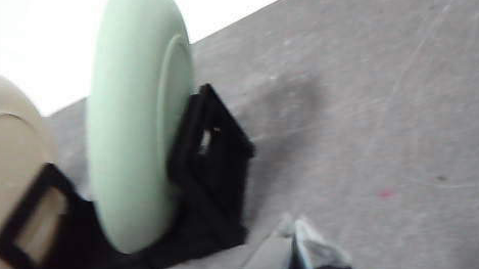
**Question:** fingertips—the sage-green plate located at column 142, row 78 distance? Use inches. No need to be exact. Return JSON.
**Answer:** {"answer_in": 6}

